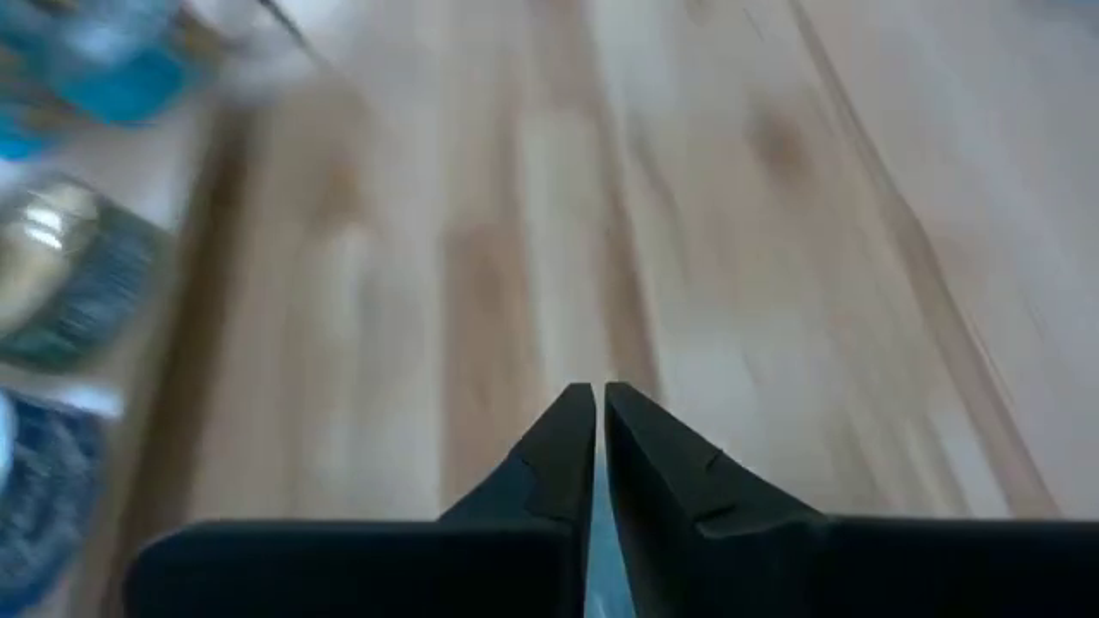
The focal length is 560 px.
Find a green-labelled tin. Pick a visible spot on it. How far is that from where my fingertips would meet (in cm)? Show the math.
Where the fingertips would meet: pixel (604, 411), depth ≈ 11.0 cm
Green-labelled tin: pixel (78, 246), depth ≈ 21.9 cm
Forward = object depth - fingertip depth = 21.9 - 11.0 = 10.9 cm
Right of the fingertips ≈ -19.9 cm
Down from the fingertips ≈ -4.6 cm
Distance = √(forward² + right² + down²) = √(10.9² + (-19.9)² + (-4.6)²) = 23.2 cm
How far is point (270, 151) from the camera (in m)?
0.333
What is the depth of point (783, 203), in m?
0.212
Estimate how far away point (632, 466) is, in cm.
8.2
